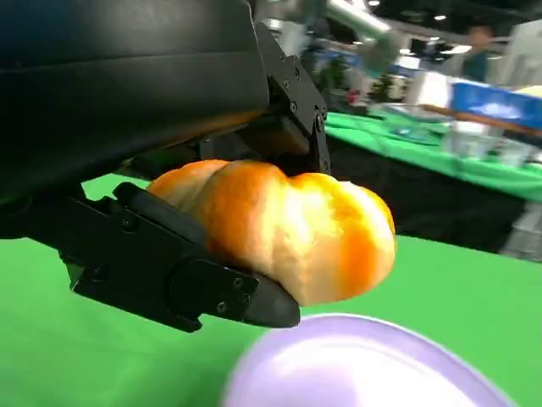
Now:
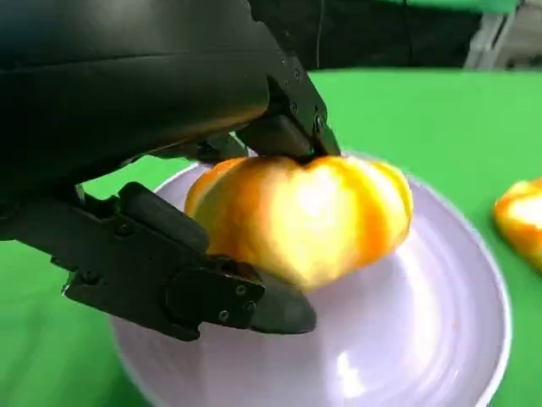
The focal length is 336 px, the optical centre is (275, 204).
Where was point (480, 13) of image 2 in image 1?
[523, 199]
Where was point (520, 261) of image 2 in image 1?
out of view
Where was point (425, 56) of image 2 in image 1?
[473, 224]
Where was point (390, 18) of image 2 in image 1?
[443, 187]
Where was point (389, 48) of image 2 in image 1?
[440, 212]
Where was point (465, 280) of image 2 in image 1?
out of view
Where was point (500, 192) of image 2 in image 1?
out of view
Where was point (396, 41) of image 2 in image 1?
[447, 207]
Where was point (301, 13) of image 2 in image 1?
[364, 170]
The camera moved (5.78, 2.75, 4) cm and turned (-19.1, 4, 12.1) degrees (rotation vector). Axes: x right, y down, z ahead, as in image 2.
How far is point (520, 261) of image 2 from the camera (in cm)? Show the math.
Same point in image 1: out of view, so can't triangulate
Depth by eye ~ 20.8 cm
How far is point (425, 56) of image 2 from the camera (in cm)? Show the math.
Same point in image 1: (473, 224)
Lens distortion: small
With the camera's turn undone = (473, 224) rotated by (19.1, -4, -12.1) degrees = (441, 71)
Shift in x = 441 - 425 = 16 px
Pixels from centre = 441 - 275 = 166 px
Depth = (focal length * move right - pixels from centre * move ahead) / shift = (336 * 5.78 - 166 * 4) / 16 = (1942.08 - 664) / 16 = 1278.08 / 16 = 79.9 cm
